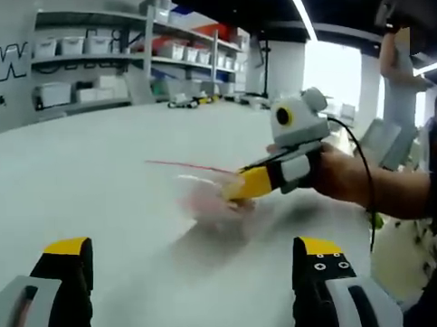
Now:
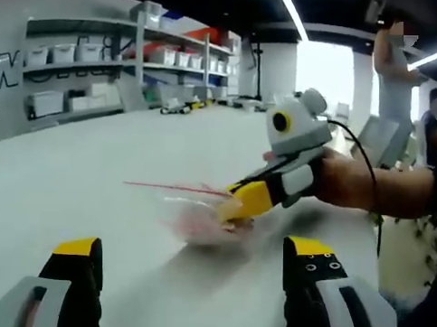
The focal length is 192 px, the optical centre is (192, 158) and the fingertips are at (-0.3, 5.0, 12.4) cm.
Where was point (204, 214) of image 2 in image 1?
[211, 192]
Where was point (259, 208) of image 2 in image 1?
[259, 191]
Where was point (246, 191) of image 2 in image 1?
[249, 175]
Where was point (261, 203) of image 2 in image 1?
[261, 187]
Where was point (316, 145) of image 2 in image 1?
[314, 140]
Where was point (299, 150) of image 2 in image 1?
[299, 143]
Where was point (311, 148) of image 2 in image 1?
[310, 142]
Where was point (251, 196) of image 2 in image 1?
[252, 180]
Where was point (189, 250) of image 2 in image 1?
[196, 231]
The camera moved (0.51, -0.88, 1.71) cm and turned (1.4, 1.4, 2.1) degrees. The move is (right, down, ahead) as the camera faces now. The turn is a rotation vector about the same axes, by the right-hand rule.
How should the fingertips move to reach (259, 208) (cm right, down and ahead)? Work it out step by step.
Match in image 1: (259, 191)
Lens distortion: small
With the camera's turn undone = (259, 191) rotated by (-1.4, -1.4, -2.1) degrees = (255, 193)
Disparity in y = 193 - 208 = -15 px
Pixels from centre = 193 - 158 = 35 px
Depth = (focal length × move down - pixels from centre × move ahead) / disparity = (192 × (-0.88) - 35 × 1.71) / (-15) = (-168.96 - 59.85) / (-15) = -228.81 / (-15) = 15.3 cm
Right of the camera ≈ 5.7 cm
Down from the camera ≈ 4.3 cm
Offset = (right, down, depth) - fingertips = (5.7, 4.3, 15.3) - (-0.3, 5.0, 12.4) = (6.0, -0.7, 2.9) cm
Between the fingers? no
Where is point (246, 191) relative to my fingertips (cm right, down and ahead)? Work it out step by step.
Match in image 1: (249, 175)
Lens distortion: small
With the camera's turn undone = (249, 175) rotated by (-1.4, -1.4, -2.1) degrees = (245, 178)
Disparity in y = 178 - 191 = -13 px
Pixels from centre = 178 - 158 = 20 px
Depth = (focal length × move down - pixels from centre × move ahead) / disparity = (192 × (-0.88) - 20 × 1.71) / (-13) = (-168.96 - 34.2) / (-13) = -203.16 / (-13) = 15.6 cm
Right of the camera ≈ 4.5 cm
Down from the camera ≈ 2.8 cm
Offset = (right, down, depth) - fingertips = (4.5, 2.8, 15.6) - (-0.3, 5.0, 12.4) = (4.8, -2.2, 3.2) cm
Between the fingers? no
